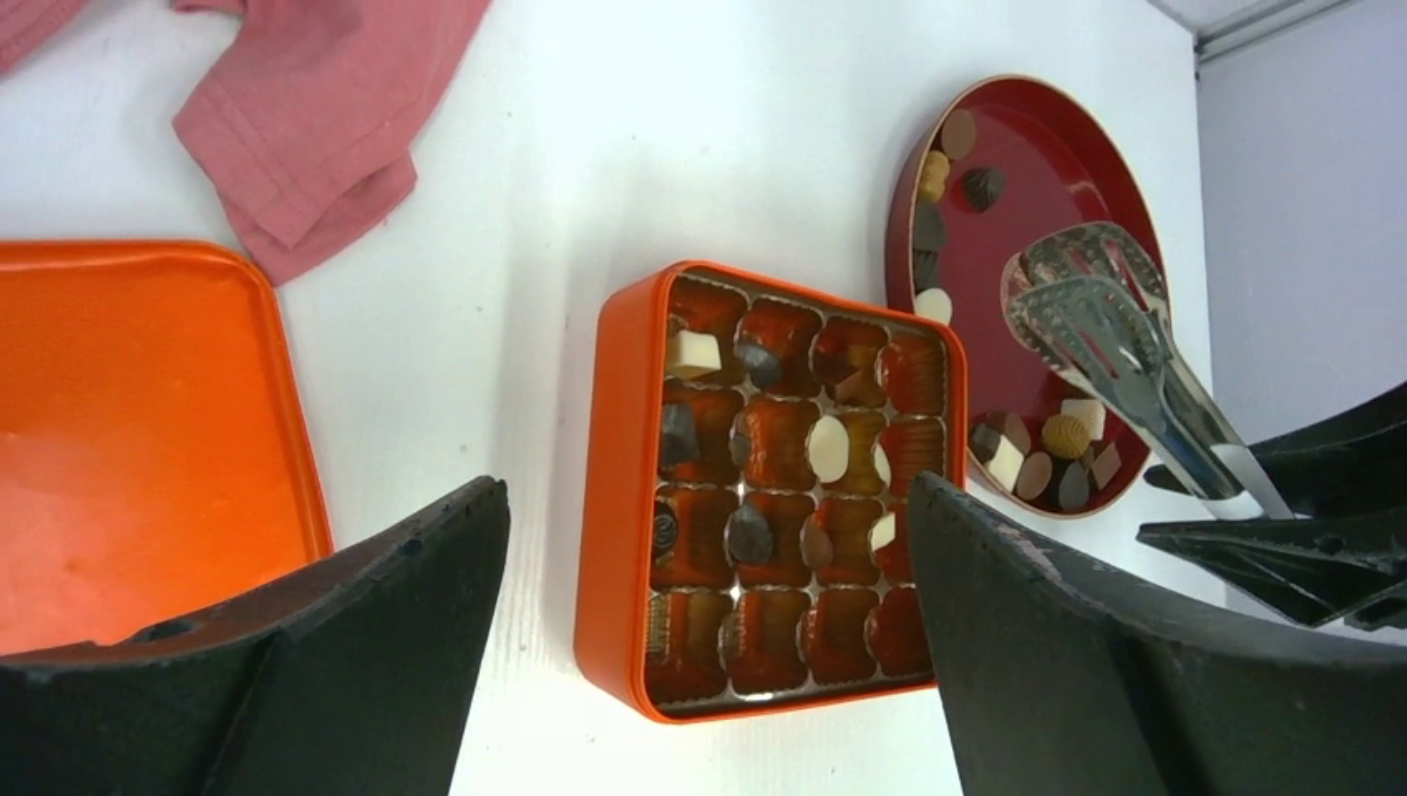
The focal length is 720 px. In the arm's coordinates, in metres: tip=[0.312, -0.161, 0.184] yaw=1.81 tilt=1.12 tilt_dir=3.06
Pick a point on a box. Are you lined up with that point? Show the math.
Box: pixel (606, 499)
Going straight down, the gripper lands at: (484, 498)
Error right in the image ≈ 0.045 m
Error up in the image ≈ -0.001 m
Image right, in the arm's axes = (cos(yaw), sin(yaw)) = (cos(1.81), sin(1.81)) = (-0.237, 0.972)
Image up, in the arm's axes = (-sin(yaw), cos(yaw)) = (-0.972, -0.237)
Move = error right × image right + error up × image up = 0.045 × (-0.237, 0.972) + (-0.001) × (-0.972, -0.237) = (-0.010, 0.044) m
Goal = tip + move = (0.312, -0.161) + (-0.010, 0.044) = (0.302, -0.117) m
Length of the move = √((-0.010)² + 0.044²) = 0.045 m
Lined up (within 0.02 m)? 0.045 ≥ 0.02, so no
